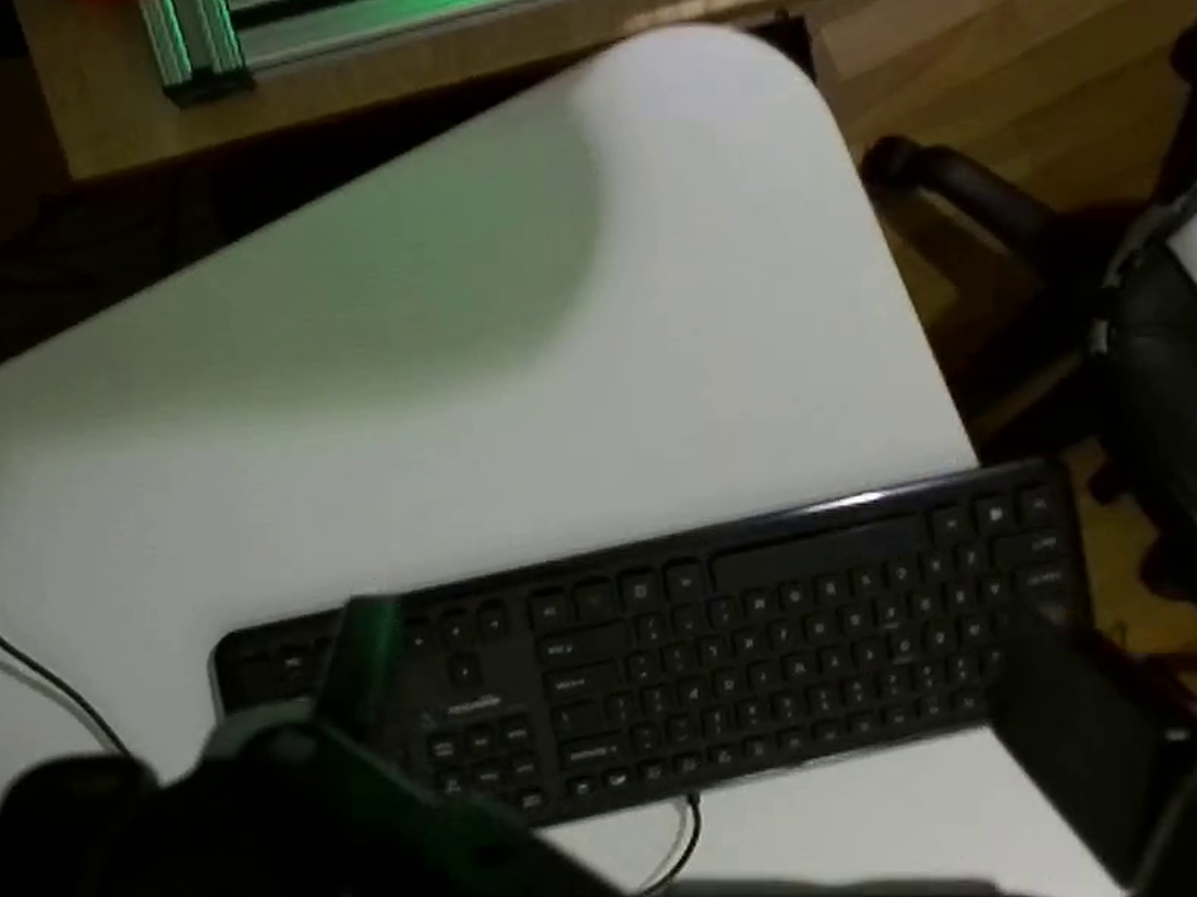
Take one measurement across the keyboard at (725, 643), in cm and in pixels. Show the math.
Actual size ≈ 13.2 cm
Edges: (701, 530), (754, 773)
Apparent size = sqrt((754 - 701)^2 + (773 - 530)^2) = 249 px
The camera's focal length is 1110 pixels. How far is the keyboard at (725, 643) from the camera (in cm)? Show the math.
Depth = focal length * actual size / apparent size = 1110 * 13.2 / 249 = 58.8 cm
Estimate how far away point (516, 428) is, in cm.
56.2
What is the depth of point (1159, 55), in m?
1.32
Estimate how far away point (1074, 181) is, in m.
1.33
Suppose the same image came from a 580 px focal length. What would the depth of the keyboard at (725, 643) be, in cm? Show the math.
Depth = focal length * actual size / apparent size = 580 * 13.2 / 249 = 30.7 cm
